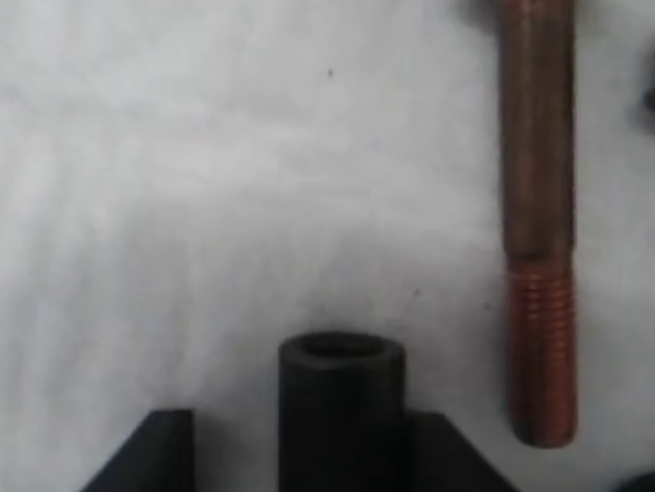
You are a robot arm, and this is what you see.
### camera to the black sleeve near (338, 456) distance pls
In cm, please. Leave out the unit.
10.4

### camera to the point at (328, 96) distance pls
In cm, please. Leave out the unit.
11.7

### camera to the point at (329, 190) distance pls
In cm, please. Leave out the unit.
11.7

